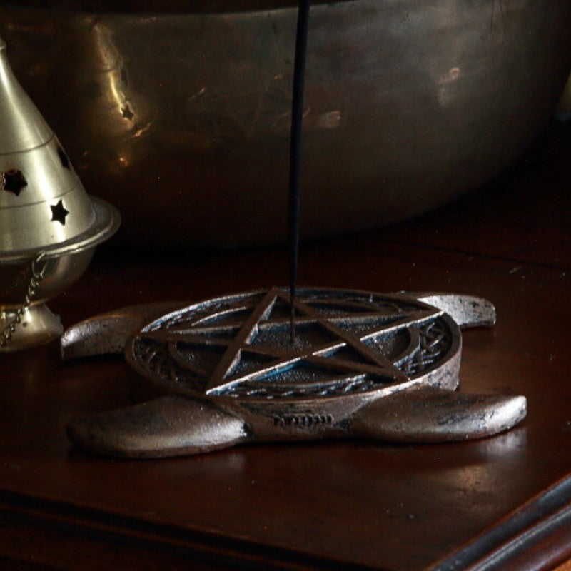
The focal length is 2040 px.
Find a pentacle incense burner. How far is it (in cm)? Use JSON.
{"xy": [290, 380], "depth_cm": 47.2}
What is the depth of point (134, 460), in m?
0.455
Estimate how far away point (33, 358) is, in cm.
51.7
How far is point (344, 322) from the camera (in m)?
0.501
